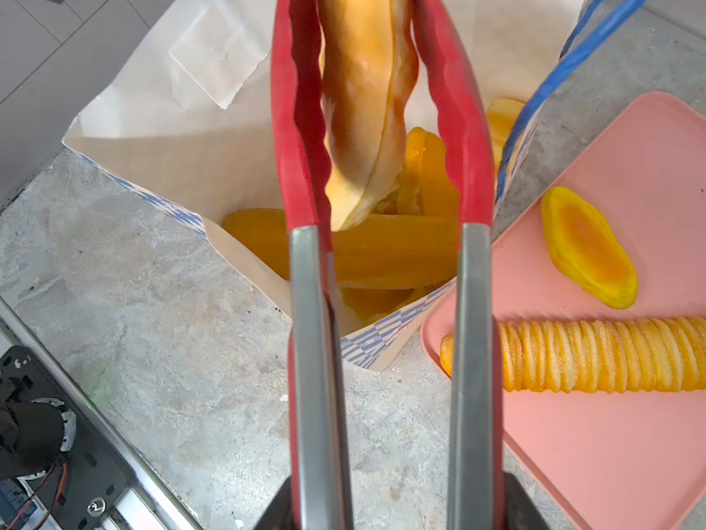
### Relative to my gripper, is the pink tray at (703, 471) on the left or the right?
right

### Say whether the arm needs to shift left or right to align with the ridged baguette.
right

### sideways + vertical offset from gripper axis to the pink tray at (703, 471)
right 265 mm, down 246 mm

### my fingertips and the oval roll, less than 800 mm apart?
yes

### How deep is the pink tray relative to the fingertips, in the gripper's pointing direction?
about 196 mm

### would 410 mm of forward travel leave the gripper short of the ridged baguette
no

